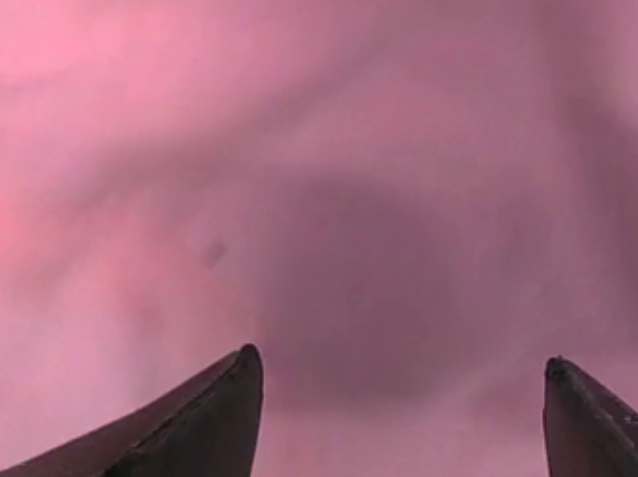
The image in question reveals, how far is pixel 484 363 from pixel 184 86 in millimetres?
87

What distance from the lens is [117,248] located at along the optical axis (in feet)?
0.508

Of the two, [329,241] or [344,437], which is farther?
[344,437]

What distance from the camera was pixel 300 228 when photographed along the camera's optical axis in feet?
0.501

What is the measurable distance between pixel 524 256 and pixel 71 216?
0.091 metres

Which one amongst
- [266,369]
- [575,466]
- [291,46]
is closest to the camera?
[575,466]

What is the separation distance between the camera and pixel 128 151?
0.146 metres

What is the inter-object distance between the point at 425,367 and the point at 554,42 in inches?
2.98

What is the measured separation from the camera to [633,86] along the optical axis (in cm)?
13.9

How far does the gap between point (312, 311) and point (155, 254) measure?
0.034m

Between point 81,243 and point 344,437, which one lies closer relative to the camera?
point 81,243

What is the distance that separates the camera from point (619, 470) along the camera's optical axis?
3.34 inches

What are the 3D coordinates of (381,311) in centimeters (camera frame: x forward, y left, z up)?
(16.1, -1.4, -1.6)

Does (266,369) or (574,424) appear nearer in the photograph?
(574,424)

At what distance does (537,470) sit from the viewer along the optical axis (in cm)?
18.2

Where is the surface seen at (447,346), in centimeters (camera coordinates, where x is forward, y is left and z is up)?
(16.5, -2.9, -2.4)

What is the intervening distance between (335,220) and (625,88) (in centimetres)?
6.2

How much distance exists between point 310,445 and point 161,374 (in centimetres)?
3.9

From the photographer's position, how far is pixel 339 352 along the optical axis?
16.6cm

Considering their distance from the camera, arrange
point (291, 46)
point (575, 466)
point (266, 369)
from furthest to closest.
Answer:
1. point (266, 369)
2. point (291, 46)
3. point (575, 466)

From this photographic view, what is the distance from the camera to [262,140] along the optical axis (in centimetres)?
14.5

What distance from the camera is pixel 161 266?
157 millimetres

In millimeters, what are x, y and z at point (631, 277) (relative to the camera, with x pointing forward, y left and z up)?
(158, -69, -8)
